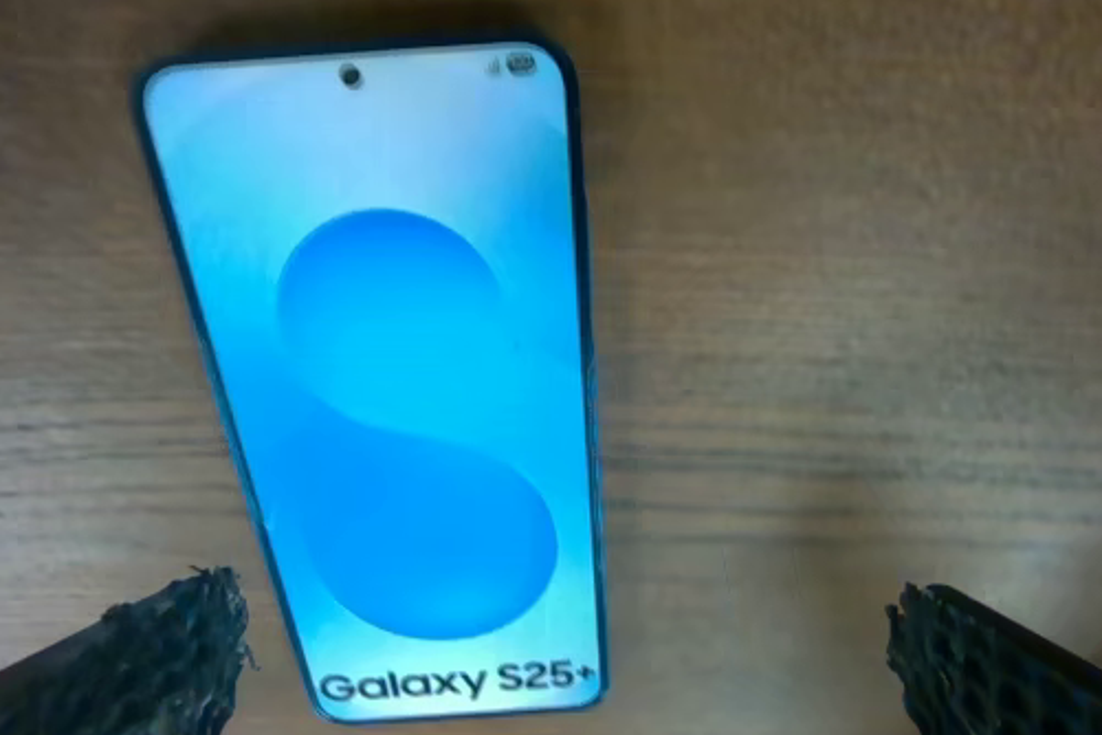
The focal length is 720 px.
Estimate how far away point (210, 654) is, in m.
0.088
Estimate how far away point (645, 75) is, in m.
0.130
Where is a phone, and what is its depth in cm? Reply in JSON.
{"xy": [368, 168], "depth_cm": 12.4}
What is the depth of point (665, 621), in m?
0.183
